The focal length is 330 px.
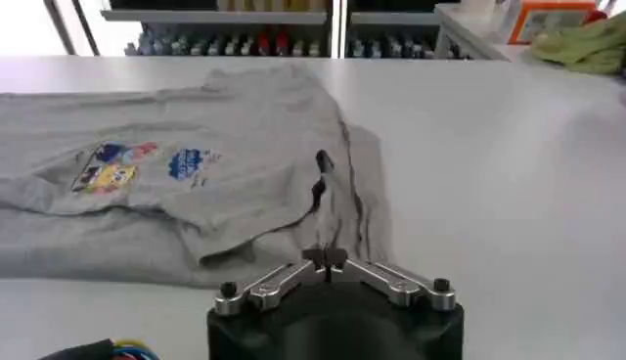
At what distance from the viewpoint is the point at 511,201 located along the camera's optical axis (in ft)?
1.075

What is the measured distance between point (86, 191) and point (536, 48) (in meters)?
0.818

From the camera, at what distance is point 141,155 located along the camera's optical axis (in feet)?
1.222

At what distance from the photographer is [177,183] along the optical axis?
13.22 inches

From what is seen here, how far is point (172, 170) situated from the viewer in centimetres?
35.1

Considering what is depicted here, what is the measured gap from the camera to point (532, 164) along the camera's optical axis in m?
0.375

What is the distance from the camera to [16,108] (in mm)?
471

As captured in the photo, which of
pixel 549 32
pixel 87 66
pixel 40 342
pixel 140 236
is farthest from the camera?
pixel 549 32

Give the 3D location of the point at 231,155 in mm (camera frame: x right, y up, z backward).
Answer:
(-99, 36, -375)

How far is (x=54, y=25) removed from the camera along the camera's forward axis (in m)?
1.868

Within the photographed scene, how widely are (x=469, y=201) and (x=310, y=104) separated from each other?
0.248 m

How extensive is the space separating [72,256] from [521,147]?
0.487 meters

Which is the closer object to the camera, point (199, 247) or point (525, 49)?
point (199, 247)

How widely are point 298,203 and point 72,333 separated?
18.8 centimetres

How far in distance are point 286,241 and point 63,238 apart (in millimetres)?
188

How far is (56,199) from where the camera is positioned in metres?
0.312

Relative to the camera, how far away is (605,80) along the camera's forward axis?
0.579m

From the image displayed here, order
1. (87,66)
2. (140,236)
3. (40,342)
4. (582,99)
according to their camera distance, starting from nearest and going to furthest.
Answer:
1. (40,342)
2. (140,236)
3. (582,99)
4. (87,66)

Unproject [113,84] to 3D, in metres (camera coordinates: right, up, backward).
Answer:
(-0.339, 0.170, -0.537)

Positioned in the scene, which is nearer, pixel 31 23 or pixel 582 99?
pixel 582 99

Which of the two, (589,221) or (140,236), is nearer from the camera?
(140,236)

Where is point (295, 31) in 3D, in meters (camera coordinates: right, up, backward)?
(-0.093, 0.694, -1.453)

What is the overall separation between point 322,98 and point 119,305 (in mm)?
351
